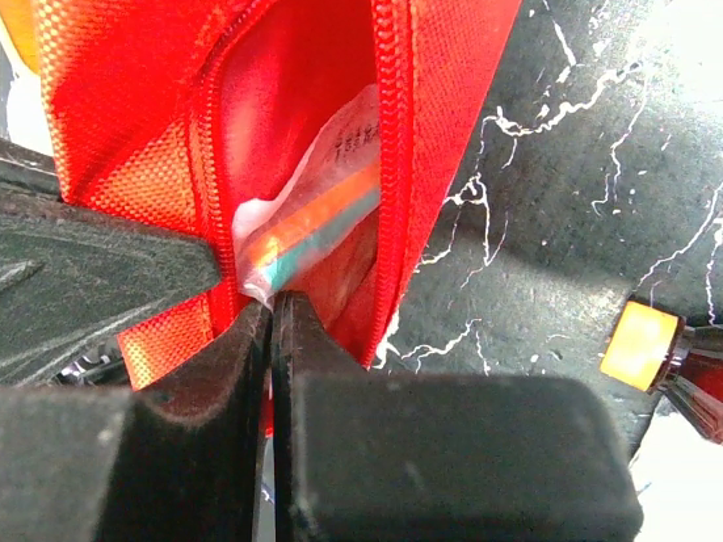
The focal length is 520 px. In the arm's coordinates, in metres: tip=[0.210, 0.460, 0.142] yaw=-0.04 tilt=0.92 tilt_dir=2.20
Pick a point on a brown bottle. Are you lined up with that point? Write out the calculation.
Brown bottle: pixel (668, 356)
Going straight down, the gripper lands at: (276, 300)
Error right in the image ≈ 0.093 m
Error up in the image ≈ -0.023 m
Image right, in the arm's axes = (cos(yaw), sin(yaw)) = (cos(-0.04), sin(-0.04)) = (0.999, -0.040)
Image up, in the arm's axes = (-sin(yaw), cos(yaw)) = (0.040, 0.999)
Move = error right · image right + error up · image up = 0.093 · (0.999, -0.040) + (-0.023) · (0.040, 0.999) = (0.092, -0.027) m
Target = tip + move = (0.210, 0.460) + (0.092, -0.027) = (0.302, 0.433) m
Length of the move = √(0.092² + (-0.027)²) = 0.096 m
Lined up (within 0.02 m)? 0.096 ≥ 0.02, so no
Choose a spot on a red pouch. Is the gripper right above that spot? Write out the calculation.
Red pouch: pixel (202, 46)
Going straight down, the gripper lands at: (276, 300)
Error right in the image ≈ 0.031 m, after correcting for the viewing angle (in raw pixels, the point is left of the landing spot)
Error up in the image ≈ 0.060 m
Image right, in the arm's axes = (cos(yaw), sin(yaw)) = (cos(-0.04), sin(-0.04)) = (0.999, -0.040)
Image up, in the arm's axes = (-sin(yaw), cos(yaw)) = (0.040, 0.999)
Move = error right · image right + error up · image up = 0.031 · (0.999, -0.040) + 0.060 · (0.040, 0.999) = (0.033, 0.059) m
Target = tip + move = (0.210, 0.460) + (0.033, 0.059) = (0.243, 0.519) m
Length of the move = √(0.033² + 0.059²) = 0.068 m
Lined up (within 0.02 m)? 0.068 ≥ 0.02, so no
